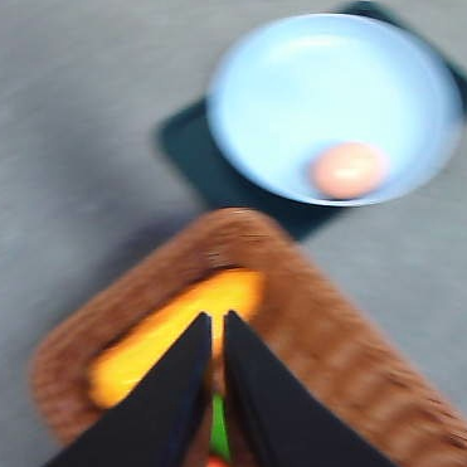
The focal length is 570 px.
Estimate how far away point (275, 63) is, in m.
0.560
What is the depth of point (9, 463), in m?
0.412
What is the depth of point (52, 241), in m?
0.491
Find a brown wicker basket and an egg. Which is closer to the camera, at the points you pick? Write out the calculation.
Brown wicker basket: pixel (336, 351), depth ≈ 39.9 cm
Egg: pixel (350, 169), depth ≈ 46.2 cm
Comparison: 39.9 < 46.2
Closer to the camera: brown wicker basket
